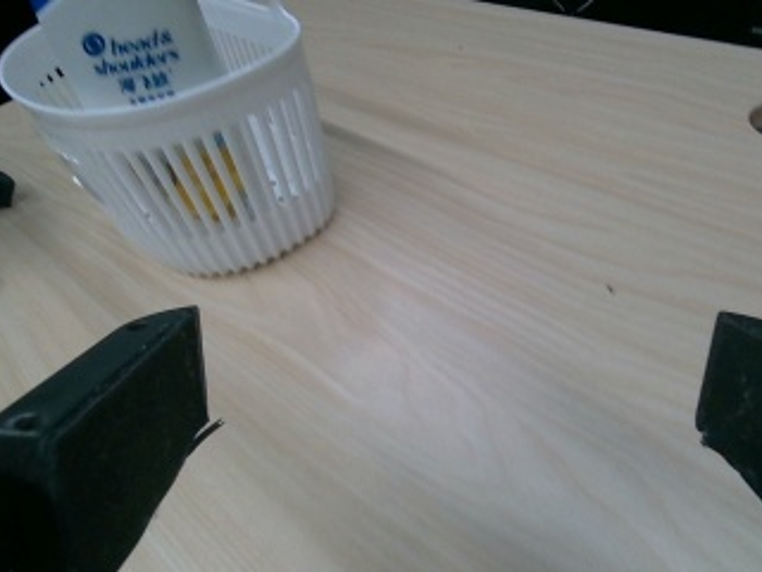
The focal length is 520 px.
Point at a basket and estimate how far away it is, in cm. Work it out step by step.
Location: (201, 165)
Edges: (65, 161), (316, 119)
Size in the image = √((316 - 65)² + (161 - 119)²) = 254 px
Physical size ≈ 11.3 cm
Depth = focal length × physical size / size in the image = 520 × 11.3 / 254 = 23.1 cm
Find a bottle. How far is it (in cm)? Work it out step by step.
Location: (132, 46)
Edges: (55, 54), (215, 54)
Size in the image = 215 - 55 = 160 px
Physical size ≈ 5.8 cm
Depth = focal length × physical size / size in the image = 520 × 5.8 / 160 = 18.9 cm
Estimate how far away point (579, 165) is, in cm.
30.0
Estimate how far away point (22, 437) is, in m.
0.05
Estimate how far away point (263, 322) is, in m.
0.25
